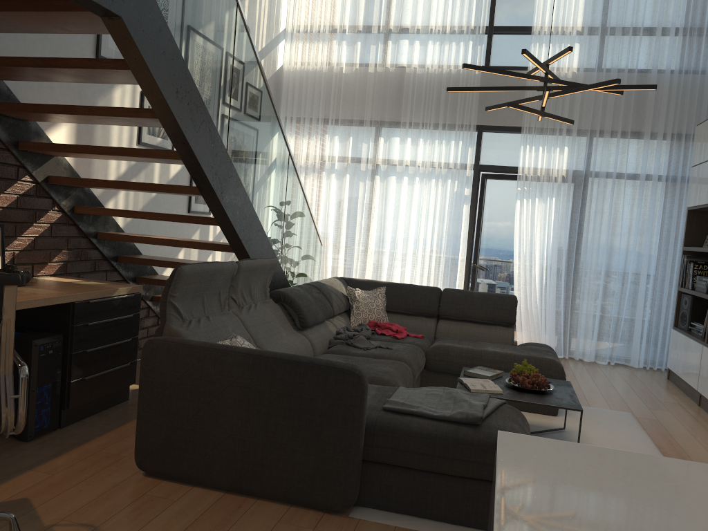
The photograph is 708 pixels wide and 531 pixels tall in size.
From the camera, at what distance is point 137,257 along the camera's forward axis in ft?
15.0

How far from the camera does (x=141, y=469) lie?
2.84 meters

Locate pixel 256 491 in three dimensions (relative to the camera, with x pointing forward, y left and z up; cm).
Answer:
(269, 43, -99)

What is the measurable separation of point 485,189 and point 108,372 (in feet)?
16.0

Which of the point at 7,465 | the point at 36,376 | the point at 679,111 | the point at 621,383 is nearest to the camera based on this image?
the point at 7,465

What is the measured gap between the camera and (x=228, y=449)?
2.70 meters

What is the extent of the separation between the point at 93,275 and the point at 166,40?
6.99 ft

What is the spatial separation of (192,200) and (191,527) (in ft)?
12.0

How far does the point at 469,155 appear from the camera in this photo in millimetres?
6751

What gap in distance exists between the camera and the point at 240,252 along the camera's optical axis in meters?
3.98

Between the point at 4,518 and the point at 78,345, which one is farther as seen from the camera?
the point at 78,345

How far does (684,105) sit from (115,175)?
5.56m

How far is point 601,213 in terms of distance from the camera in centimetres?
643

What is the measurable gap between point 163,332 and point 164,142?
2602 millimetres

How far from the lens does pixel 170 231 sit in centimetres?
529

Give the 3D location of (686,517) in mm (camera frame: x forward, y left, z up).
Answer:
(915, -496, -376)

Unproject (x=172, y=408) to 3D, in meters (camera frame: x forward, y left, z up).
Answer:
(2.76, 0.82, -0.65)

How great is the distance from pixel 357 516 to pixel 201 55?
7.90ft

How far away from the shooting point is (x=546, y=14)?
6.58 m

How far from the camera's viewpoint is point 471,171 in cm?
677

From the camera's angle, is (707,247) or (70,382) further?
(707,247)

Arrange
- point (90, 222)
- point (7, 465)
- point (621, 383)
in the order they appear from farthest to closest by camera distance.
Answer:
point (621, 383) > point (90, 222) > point (7, 465)

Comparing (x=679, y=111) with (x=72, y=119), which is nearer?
(x=72, y=119)
